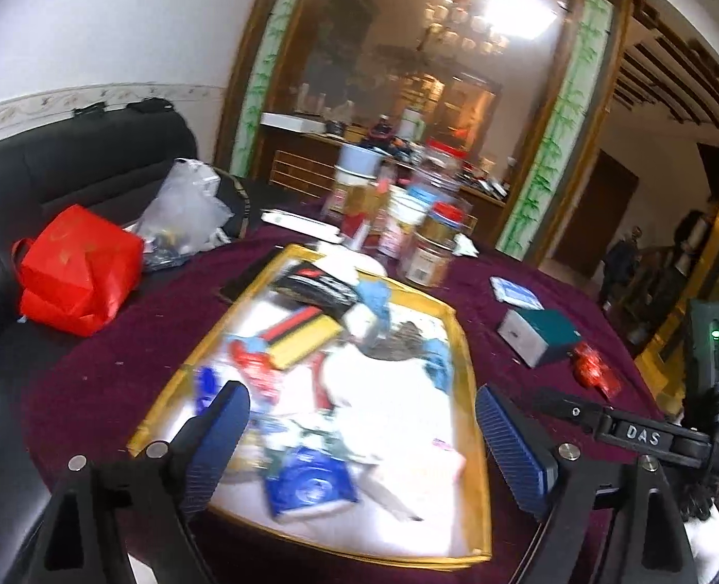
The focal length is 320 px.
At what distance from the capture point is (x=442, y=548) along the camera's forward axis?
169mm

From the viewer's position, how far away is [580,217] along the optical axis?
386.9 cm

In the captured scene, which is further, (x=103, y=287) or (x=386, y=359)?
(x=103, y=287)

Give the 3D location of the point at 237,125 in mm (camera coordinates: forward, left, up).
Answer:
(1471, 667, 914)

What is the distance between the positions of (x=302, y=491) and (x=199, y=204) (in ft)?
2.93

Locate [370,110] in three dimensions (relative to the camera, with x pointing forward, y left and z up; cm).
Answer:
(139.1, -5.0, 90.3)

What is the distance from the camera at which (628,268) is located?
2336mm

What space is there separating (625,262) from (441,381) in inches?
131.33

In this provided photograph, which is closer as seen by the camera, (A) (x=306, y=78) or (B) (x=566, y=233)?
(A) (x=306, y=78)

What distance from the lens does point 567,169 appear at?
3.940 feet

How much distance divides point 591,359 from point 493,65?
140.5 centimetres

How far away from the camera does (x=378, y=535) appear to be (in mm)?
170

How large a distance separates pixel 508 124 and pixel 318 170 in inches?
37.22

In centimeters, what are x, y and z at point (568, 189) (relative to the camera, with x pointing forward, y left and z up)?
(117.3, -96.3, 47.9)

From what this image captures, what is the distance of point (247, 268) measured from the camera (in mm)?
398

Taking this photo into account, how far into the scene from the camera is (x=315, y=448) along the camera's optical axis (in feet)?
0.60

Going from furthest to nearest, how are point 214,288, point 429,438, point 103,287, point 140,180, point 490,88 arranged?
1. point 490,88
2. point 140,180
3. point 103,287
4. point 214,288
5. point 429,438

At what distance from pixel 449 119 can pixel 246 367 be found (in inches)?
58.87

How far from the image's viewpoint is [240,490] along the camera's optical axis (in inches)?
6.60

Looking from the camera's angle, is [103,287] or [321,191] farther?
[321,191]

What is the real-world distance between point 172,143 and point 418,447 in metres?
1.41

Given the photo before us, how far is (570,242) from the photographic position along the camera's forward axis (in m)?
4.07

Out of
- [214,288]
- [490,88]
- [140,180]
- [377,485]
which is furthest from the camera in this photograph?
[490,88]
